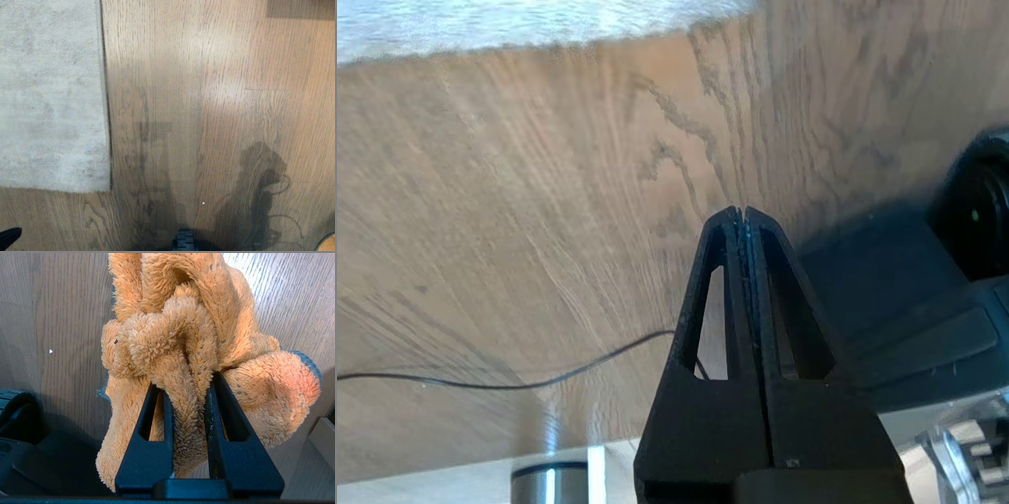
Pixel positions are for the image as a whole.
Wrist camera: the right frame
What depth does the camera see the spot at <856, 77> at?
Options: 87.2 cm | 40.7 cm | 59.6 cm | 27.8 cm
40.7 cm
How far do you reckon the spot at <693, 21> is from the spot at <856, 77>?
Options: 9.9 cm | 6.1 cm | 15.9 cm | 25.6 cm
15.9 cm
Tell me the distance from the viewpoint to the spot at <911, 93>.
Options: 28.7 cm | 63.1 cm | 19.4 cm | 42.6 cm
42.6 cm
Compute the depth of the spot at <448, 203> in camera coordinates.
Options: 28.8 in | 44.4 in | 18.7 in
18.7 in
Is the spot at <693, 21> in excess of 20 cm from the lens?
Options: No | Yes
Yes
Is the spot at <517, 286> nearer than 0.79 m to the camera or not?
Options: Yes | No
Yes
